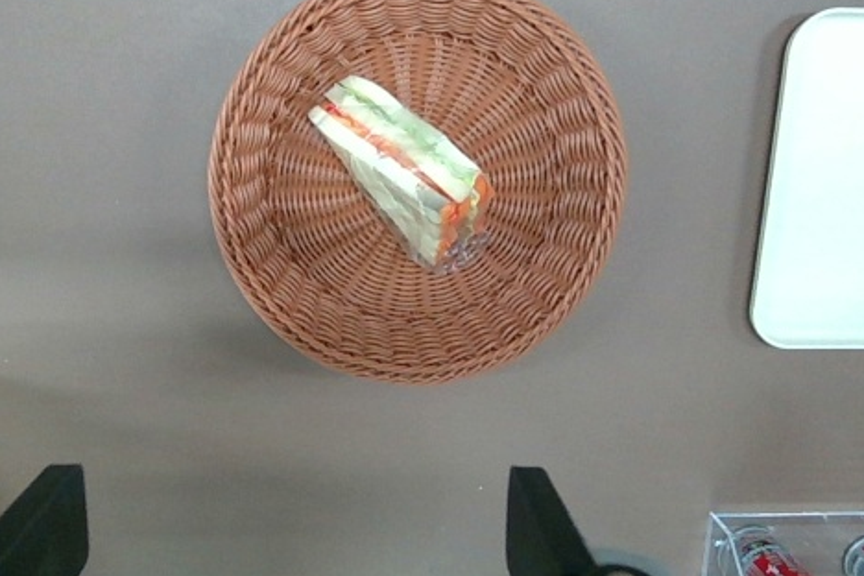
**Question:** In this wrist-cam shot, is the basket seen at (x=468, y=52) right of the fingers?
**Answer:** yep

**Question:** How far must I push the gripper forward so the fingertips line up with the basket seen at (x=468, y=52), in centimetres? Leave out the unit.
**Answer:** 38.8

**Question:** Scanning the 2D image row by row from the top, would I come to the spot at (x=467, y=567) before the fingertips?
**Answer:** nope

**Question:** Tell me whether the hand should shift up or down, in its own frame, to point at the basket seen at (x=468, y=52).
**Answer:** up

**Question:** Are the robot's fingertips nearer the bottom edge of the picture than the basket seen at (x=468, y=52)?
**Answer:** yep

